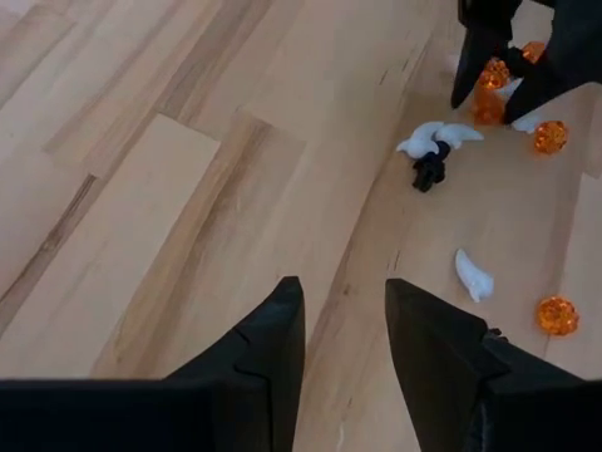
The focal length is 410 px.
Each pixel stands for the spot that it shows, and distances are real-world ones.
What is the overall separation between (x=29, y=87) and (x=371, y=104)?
204 mm

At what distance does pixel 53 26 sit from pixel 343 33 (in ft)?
0.60

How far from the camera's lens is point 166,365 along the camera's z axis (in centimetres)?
20.4

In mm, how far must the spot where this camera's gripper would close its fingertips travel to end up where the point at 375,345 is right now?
127

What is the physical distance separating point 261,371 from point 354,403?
0.17m

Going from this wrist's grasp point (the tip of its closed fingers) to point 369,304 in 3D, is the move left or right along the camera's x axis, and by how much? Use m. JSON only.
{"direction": "right", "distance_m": 0.025}

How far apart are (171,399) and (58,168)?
0.751ft

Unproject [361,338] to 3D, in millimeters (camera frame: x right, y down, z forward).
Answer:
(34, 62, 224)

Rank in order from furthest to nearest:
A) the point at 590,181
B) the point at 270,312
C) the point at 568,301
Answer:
the point at 590,181, the point at 568,301, the point at 270,312

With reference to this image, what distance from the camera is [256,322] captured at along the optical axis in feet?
0.26

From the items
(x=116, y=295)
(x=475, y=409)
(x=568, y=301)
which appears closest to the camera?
(x=475, y=409)

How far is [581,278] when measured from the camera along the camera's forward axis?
0.847 ft

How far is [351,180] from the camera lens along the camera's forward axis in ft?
0.82

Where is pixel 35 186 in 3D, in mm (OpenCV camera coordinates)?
(-140, -21, 219)

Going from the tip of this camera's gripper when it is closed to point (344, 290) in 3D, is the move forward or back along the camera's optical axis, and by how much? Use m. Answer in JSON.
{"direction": "forward", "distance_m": 0.121}

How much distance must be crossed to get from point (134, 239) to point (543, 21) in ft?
1.15

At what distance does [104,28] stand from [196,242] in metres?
0.15

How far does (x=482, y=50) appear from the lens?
233 mm

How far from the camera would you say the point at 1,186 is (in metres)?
0.22

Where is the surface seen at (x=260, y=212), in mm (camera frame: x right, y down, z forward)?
(-23, -7, 235)

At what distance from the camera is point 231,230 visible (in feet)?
0.75

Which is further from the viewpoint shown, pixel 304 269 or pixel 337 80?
pixel 337 80

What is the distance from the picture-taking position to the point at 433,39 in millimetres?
296

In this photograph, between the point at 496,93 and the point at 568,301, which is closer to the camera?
the point at 568,301

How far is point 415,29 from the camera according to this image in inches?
11.64

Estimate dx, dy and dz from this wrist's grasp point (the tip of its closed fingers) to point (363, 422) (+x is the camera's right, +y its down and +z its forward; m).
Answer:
(0.018, 0.083, 0.102)

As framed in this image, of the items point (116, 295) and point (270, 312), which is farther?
point (116, 295)
